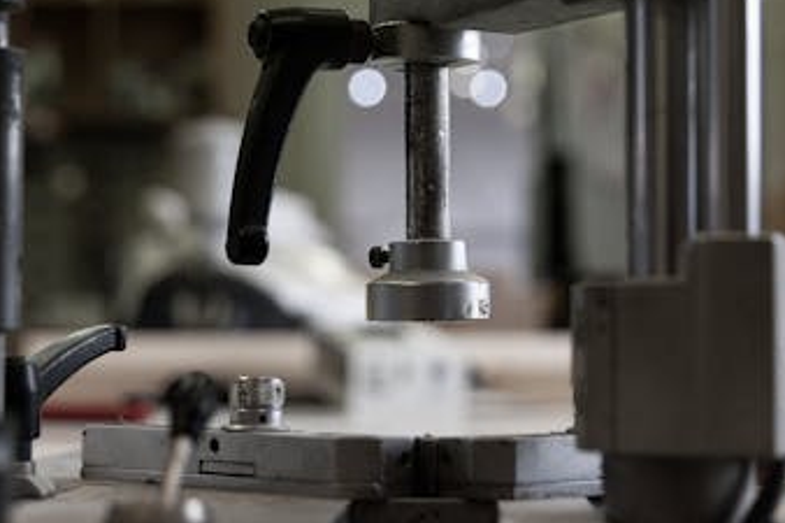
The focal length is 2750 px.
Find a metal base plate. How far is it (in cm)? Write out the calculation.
Pixel: (351, 463)
Endpoints: (82, 454), (598, 473)
Span in pixels = √((598 - 82)² + (473 - 454)²) = 516 px
Physical span ≈ 18.5 cm
Depth = focal length × physical span / span in pixels = 2750 × 18.5 / 516 = 98.6 cm
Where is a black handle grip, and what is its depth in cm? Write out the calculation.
Pixel: (277, 108)
Endpoints: (228, 259), (317, 10)
Span in pixels = √((317 - 228)² + (259 - 10)²) = 264 px
Physical span ≈ 9.8 cm
Depth = focal length × physical span / span in pixels = 2750 × 9.8 / 264 = 102.1 cm
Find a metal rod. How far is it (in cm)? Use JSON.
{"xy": [423, 91], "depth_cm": 104.9}
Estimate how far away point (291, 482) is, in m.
0.990
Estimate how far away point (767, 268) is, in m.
0.864
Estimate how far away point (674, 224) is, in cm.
90.8
